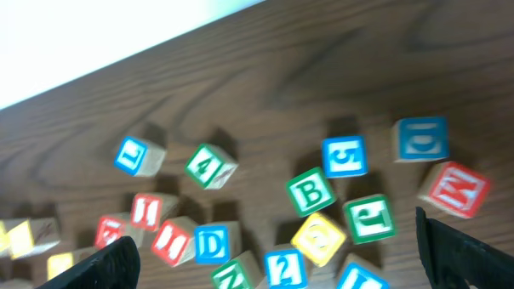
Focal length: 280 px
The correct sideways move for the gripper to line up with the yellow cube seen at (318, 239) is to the right.
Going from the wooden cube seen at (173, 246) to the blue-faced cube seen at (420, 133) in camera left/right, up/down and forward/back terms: 19.4 cm to the right, 9.7 cm up and 4.1 cm back.
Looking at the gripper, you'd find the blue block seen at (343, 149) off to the right in this shot.
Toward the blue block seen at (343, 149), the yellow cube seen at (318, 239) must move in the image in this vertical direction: up.
